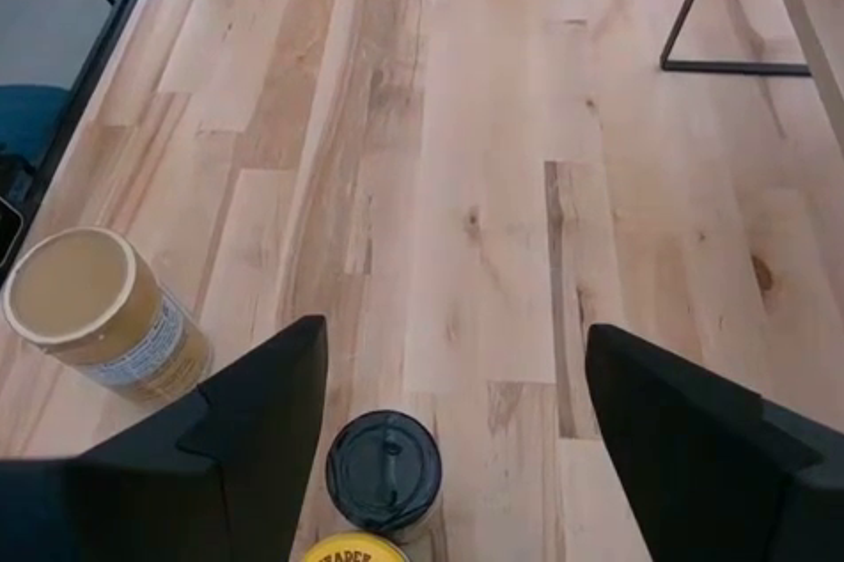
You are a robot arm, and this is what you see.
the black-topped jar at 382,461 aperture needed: 1.7 inches
